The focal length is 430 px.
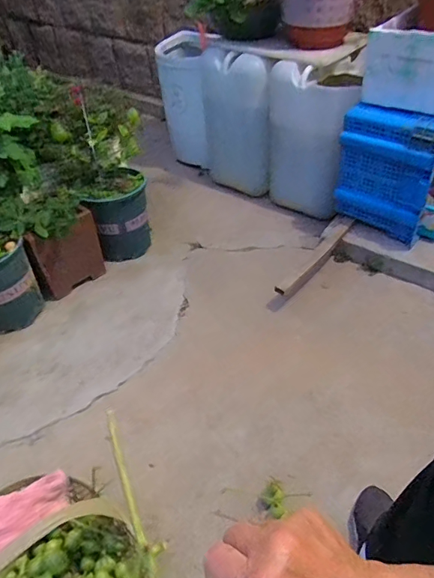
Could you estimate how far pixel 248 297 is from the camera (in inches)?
50.64

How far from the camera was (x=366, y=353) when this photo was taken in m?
1.163

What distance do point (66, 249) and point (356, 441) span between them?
989 mm

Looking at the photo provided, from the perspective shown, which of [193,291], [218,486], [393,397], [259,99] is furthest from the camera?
[259,99]

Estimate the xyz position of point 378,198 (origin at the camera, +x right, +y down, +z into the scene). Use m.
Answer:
(0.489, -0.271, 1.309)

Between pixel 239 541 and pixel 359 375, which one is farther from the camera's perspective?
pixel 359 375

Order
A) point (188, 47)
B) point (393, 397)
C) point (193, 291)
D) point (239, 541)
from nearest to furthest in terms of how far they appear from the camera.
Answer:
point (239, 541)
point (393, 397)
point (193, 291)
point (188, 47)

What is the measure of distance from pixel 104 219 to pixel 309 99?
29.13 inches

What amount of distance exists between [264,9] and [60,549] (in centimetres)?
163.9

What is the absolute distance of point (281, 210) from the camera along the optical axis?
66.51 inches

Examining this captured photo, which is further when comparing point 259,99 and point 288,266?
point 259,99

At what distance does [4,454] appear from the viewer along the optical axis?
100.5cm

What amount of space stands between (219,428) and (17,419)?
1.637ft

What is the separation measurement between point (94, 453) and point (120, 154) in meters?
0.911

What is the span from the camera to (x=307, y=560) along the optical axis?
255 mm

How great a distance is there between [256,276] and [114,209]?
1.626 ft

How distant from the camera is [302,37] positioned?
1530mm

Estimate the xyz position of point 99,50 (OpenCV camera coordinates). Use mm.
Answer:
(-654, -1328, 2571)

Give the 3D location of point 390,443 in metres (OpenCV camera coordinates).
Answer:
(0.387, 0.345, 0.925)

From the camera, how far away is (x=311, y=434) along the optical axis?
0.983 m

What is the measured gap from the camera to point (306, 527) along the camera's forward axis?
0.275m

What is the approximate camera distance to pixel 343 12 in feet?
4.562
